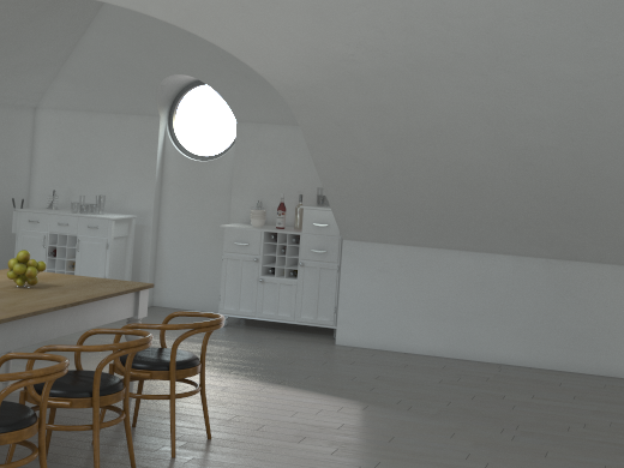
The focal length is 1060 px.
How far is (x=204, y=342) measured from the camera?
627cm

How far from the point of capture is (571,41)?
21.1 feet

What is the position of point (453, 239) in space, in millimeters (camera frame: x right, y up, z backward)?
(1169, -47, -8798)

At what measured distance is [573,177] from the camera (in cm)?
763

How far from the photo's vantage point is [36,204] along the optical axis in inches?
436

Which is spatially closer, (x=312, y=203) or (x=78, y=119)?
(x=312, y=203)

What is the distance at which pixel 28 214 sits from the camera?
10.3 metres

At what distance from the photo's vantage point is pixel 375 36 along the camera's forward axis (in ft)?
22.6

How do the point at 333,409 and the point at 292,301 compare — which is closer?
the point at 333,409

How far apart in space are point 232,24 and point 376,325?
10.5 feet

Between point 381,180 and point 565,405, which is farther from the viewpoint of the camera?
point 381,180

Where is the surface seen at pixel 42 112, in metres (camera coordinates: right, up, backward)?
(-2.70, 1.24, -10.99)

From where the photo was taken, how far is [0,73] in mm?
9911

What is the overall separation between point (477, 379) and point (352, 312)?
1469 millimetres

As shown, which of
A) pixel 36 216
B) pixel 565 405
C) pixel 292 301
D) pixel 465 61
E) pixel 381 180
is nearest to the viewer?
pixel 465 61

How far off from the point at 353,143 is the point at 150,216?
3301 mm

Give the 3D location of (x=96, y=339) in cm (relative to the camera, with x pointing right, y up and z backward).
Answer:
(-175, -85, -906)

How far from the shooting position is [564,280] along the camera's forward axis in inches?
340

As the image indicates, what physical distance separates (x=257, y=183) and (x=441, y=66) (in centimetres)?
362

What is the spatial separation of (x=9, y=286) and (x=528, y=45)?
11.3 ft

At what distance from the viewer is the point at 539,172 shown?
7.69 metres

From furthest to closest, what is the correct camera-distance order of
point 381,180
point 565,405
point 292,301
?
point 292,301 → point 381,180 → point 565,405

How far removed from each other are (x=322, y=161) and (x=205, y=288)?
9.24ft
